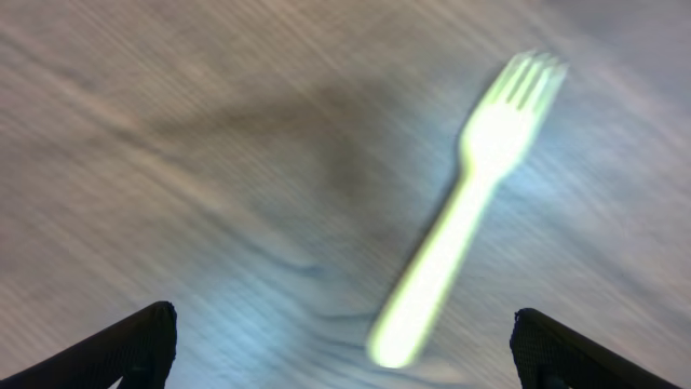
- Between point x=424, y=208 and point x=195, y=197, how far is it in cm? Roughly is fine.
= 12
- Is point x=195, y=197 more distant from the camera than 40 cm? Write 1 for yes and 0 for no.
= 0
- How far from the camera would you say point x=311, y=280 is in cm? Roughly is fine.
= 18
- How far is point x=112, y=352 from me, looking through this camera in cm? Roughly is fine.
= 7
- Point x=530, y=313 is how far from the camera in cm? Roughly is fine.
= 9
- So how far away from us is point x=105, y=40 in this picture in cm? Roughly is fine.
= 18
